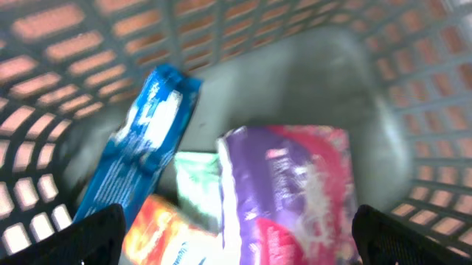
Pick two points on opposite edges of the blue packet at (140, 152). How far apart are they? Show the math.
True span: about 5.9 cm
Endpoints: (110, 136), (165, 166)
Apparent span = sqrt((165 - 110)^2 + (166 - 136)^2) = 63 px
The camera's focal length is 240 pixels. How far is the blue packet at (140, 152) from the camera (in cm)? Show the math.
Distance = focal length * true span / apparent span = 240 * 5.9 / 63 = 22.5 cm
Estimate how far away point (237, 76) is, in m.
0.264
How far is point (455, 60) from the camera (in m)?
0.209
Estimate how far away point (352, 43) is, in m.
0.287
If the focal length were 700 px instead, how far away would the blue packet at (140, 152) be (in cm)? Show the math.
Distance = focal length * true span / apparent span = 700 * 5.9 / 63 = 65.6 cm
